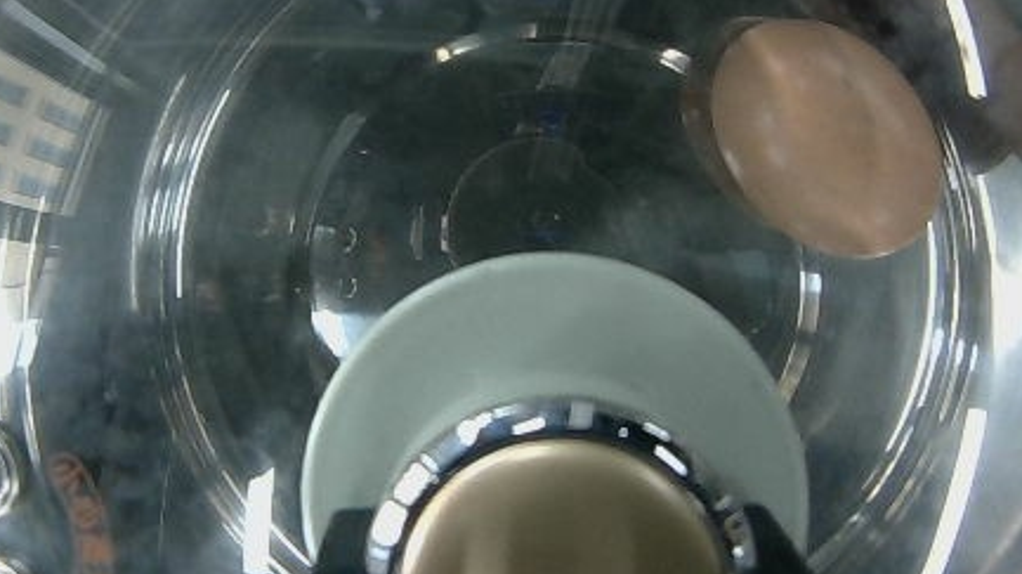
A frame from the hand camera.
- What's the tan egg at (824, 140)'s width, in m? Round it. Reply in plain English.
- Side to side, the width of the tan egg at (824, 140) is about 0.05 m.
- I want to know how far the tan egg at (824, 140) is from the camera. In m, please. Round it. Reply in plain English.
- Measured from the camera, the tan egg at (824, 140) is 0.22 m away.
